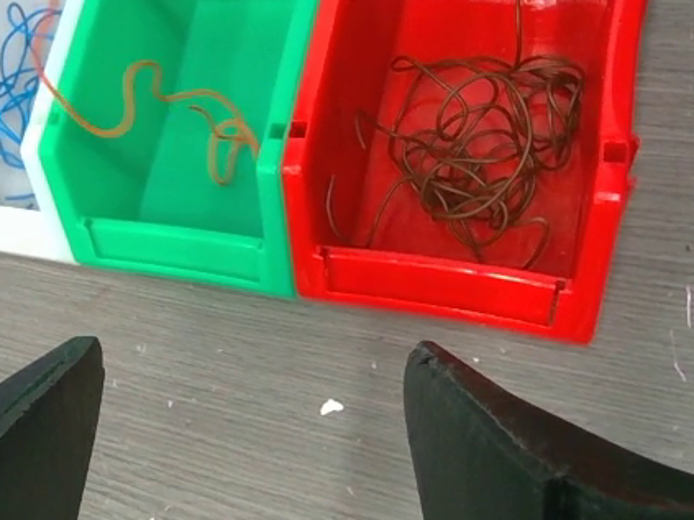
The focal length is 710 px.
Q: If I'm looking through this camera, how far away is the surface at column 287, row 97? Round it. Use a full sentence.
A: Measured from the camera, the surface at column 287, row 97 is 28cm away.
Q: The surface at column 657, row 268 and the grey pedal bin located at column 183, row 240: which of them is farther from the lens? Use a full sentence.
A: I can't tell, because I don't see any grey pedal bin.
